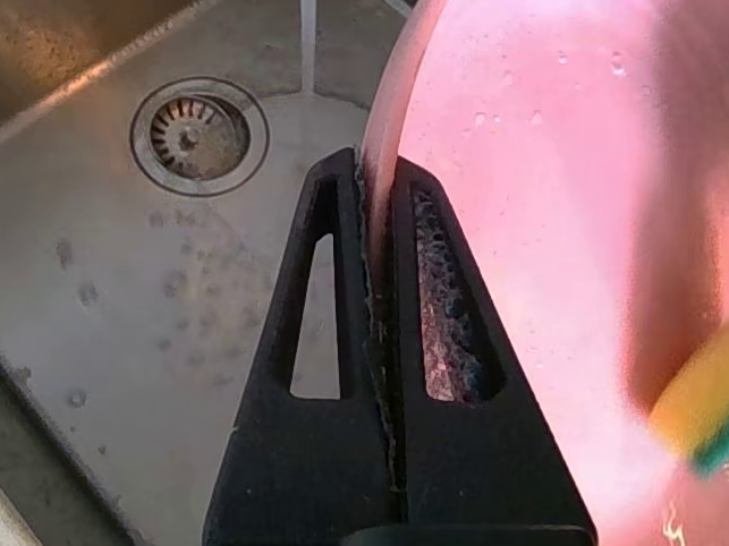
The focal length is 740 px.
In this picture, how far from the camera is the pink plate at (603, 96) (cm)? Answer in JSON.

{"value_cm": 21.5}

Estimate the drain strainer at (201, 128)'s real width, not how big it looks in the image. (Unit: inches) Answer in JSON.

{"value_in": 4.5}

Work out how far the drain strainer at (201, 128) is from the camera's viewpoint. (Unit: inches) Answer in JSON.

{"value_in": 24.5}

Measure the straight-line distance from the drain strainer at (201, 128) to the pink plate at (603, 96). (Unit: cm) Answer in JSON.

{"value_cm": 44.1}

